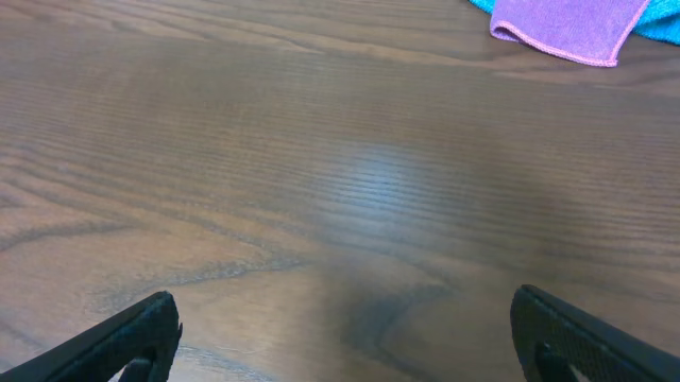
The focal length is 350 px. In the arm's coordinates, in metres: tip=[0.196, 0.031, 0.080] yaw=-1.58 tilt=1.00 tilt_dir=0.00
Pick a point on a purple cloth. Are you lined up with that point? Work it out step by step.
Purple cloth: at (562, 25)
Where the gripper would land, going straight down: (339, 357)
Gap right in the image: about 0.179 m
Gap up in the image: about 0.238 m
Image right, in the arm's axes = (cos(yaw), sin(yaw)) = (cos(-1.58), sin(-1.58)) = (-0.009, -1.000)
Image up, in the arm's axes = (-sin(yaw), cos(yaw)) = (1.000, -0.009)
Move = gap right * image right + gap up * image up = 0.179 * (-0.009, -1.000) + 0.238 * (1.000, -0.009) = (0.236, -0.181) m
Target = tip + move = (0.196, 0.031) + (0.236, -0.181) = (0.432, -0.150) m
Distance to move = sqrt(0.236^2 + (-0.181)^2) = 0.297 m
Lined up (within 0.02 m)? 0.297 >= 0.02, so no
